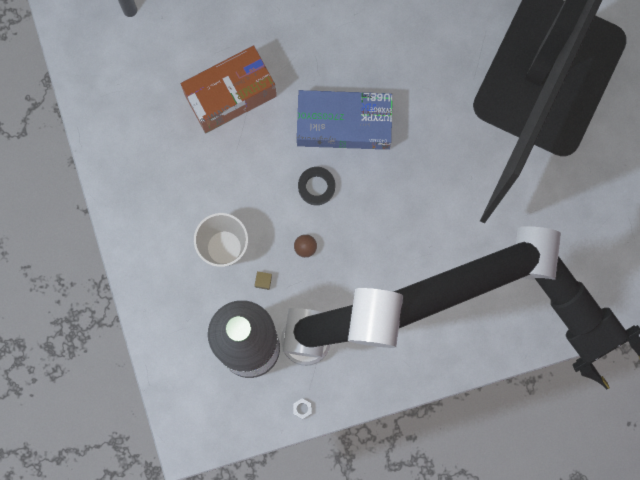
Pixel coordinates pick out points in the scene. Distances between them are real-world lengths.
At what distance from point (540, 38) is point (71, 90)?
2.318 ft

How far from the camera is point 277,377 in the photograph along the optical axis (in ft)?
6.698

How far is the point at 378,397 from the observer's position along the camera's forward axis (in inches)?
80.21

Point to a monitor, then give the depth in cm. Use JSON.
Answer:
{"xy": [527, 77], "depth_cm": 208.5}

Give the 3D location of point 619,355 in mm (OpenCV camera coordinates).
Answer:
(605, 233, 2842)

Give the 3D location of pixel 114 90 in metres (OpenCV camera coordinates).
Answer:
(-0.307, -0.224, 2.106)

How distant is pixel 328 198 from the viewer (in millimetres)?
2062

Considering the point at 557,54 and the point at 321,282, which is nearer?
the point at 557,54

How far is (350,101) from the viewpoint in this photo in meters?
2.053

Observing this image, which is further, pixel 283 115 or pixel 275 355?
pixel 283 115

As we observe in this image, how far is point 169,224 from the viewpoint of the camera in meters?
2.075

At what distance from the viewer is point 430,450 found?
2813mm

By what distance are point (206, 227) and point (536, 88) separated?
53.4cm

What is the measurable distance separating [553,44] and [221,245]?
559mm

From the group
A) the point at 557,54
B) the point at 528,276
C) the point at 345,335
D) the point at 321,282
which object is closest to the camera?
the point at 345,335

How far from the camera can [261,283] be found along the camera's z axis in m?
2.040

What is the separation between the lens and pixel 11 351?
284.0cm

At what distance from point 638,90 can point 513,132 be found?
0.661 feet
